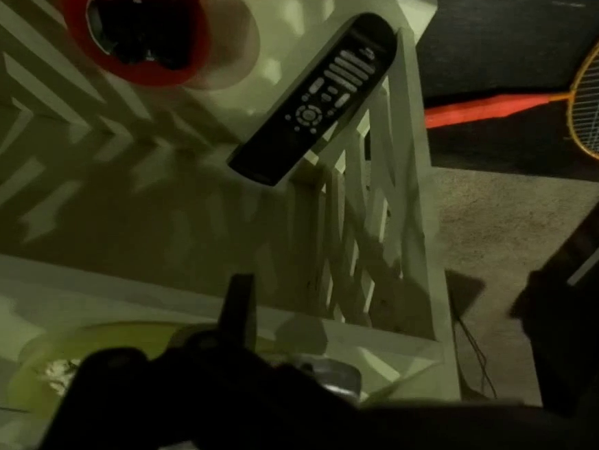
Depth of the point at [488, 258] minus depth of the bottom shelf seen at [295, 48]? Report lengths in centimeters. Tell me briefly.

Roughly 111.0cm farther from the camera.

How far back from the lens is the red bowl seen at [130, 69]? Report lengths in centimeters. Tell me briefly.

44.5cm.

What is the depth value of the point at [500, 428]? Report lengths in centimeters. Answer in a sentence.

I'd say 9.0cm.

closer to camera: the point at [562, 268] or the black remote seen at [314, 103]? Tell me briefly.

the black remote seen at [314, 103]

From where this photo was taken, how far away is the point at [543, 137]? Report lengths in centimeters. Tell me briefly.

Close to 64.9cm.

